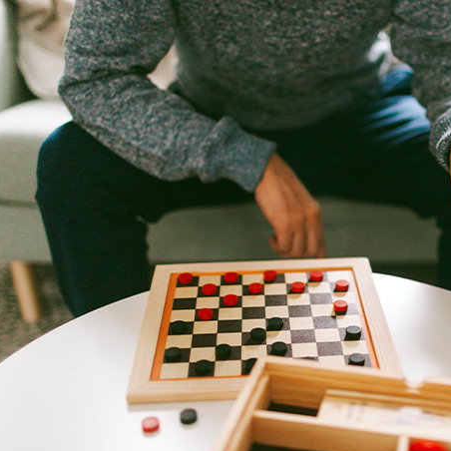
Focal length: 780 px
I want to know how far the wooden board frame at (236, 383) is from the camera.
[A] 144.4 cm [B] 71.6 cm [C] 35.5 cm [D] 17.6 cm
B
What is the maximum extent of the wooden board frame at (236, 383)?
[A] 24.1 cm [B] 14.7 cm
A
